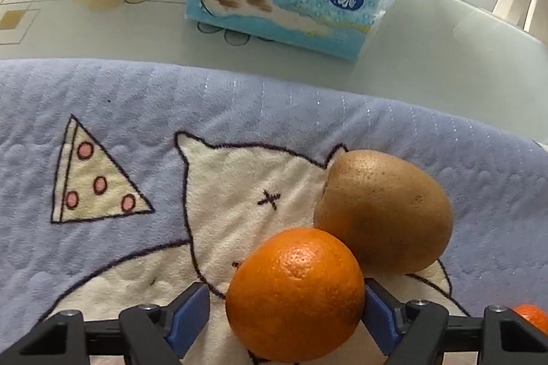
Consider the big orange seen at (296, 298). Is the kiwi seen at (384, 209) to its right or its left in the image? Right.
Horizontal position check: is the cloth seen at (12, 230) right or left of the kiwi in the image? Left.
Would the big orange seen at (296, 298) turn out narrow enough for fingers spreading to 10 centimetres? Yes.
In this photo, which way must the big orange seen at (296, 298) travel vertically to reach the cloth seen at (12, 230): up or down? Up.
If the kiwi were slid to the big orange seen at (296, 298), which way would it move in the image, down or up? Down.
